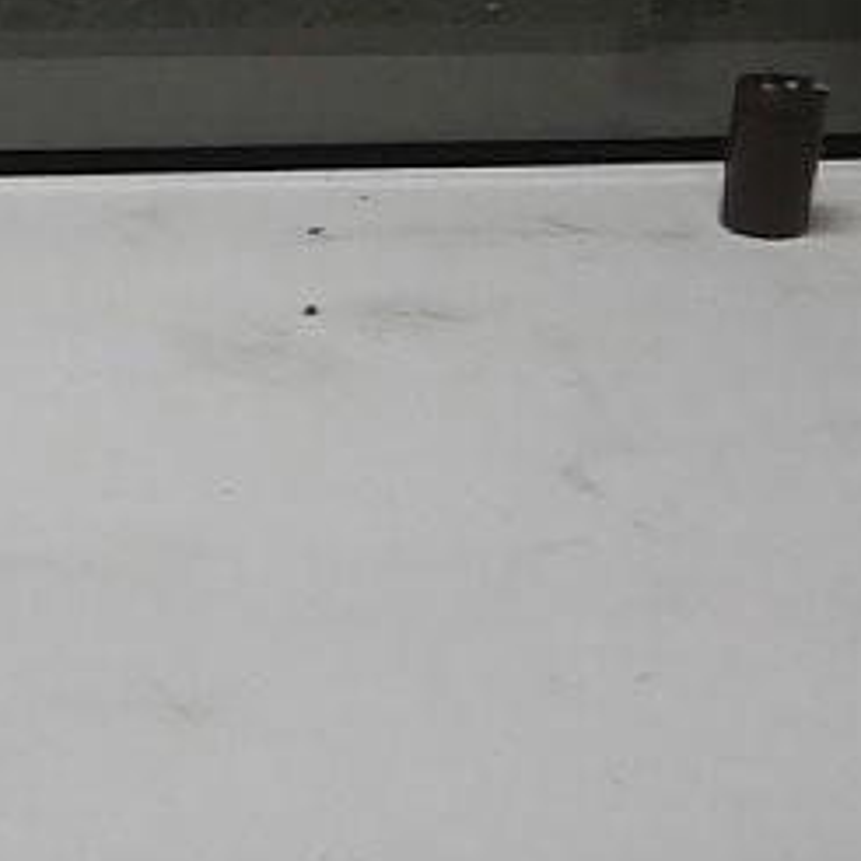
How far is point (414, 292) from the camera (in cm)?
56.2
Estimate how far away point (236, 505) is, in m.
0.446
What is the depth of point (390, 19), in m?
0.628
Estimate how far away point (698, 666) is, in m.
0.382
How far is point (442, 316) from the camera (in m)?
0.546
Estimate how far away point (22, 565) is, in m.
0.422
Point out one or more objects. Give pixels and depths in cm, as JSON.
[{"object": "dark brown pipe coupling", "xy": [775, 155], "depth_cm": 57.7}]
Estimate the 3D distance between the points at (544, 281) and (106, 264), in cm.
14.7
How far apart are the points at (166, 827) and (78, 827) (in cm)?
1.7
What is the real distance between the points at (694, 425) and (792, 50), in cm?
23.3
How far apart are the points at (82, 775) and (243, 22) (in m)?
0.346
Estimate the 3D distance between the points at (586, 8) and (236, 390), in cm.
22.0
